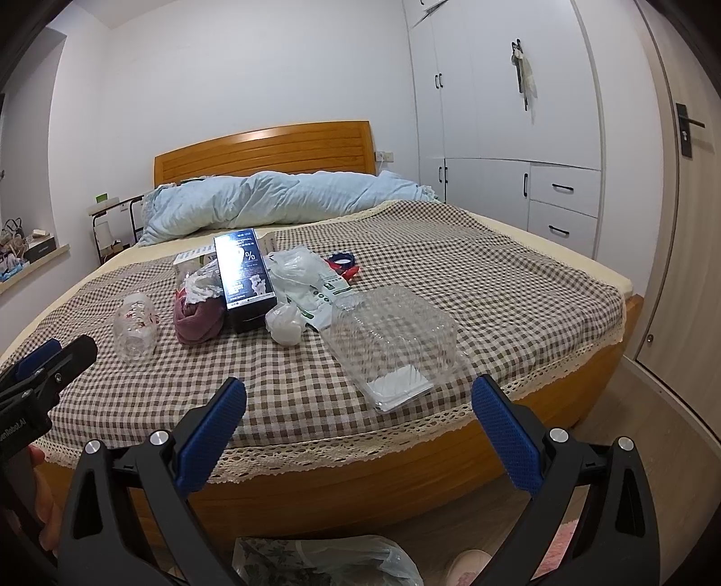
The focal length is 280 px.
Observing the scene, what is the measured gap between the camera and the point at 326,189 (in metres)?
1.024

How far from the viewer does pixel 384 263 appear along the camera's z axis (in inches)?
22.26

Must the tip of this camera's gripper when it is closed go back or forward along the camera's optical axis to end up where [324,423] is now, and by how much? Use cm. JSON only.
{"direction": "forward", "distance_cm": 10.7}

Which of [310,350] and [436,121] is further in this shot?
[436,121]

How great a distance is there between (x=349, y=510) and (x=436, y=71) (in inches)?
96.32

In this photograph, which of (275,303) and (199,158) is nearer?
(275,303)

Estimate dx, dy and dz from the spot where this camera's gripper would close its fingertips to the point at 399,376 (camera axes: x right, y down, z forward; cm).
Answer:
(4.0, 3.9, 14.3)

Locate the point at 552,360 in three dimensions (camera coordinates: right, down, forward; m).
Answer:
(0.251, 0.077, 0.292)

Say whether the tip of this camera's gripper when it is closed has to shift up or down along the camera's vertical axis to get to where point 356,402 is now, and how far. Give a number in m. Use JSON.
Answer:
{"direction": "down", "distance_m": 0.059}

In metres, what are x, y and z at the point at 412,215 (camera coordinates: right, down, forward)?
(0.190, -0.302, 0.950)

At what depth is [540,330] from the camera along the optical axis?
30.7 cm

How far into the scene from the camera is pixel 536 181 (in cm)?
109.4

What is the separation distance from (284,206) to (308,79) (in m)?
1.590

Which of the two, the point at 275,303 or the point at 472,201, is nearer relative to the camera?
the point at 275,303

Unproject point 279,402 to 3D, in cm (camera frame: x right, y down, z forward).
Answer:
(-7.2, 9.4, 23.8)

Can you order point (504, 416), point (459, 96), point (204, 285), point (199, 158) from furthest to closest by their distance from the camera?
1. point (199, 158)
2. point (459, 96)
3. point (204, 285)
4. point (504, 416)

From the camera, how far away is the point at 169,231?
1154mm

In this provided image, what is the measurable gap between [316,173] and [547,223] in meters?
1.122

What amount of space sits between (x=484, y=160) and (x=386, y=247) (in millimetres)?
1308

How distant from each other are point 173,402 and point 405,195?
1025 mm

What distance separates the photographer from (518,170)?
119.1cm

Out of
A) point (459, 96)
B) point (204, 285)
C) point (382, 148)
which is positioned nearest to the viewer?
point (204, 285)

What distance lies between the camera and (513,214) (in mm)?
1335

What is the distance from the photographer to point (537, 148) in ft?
3.295

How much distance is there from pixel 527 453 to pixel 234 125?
241.6 cm

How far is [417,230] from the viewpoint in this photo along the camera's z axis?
0.784m

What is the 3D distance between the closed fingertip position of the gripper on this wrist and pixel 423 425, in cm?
16.5
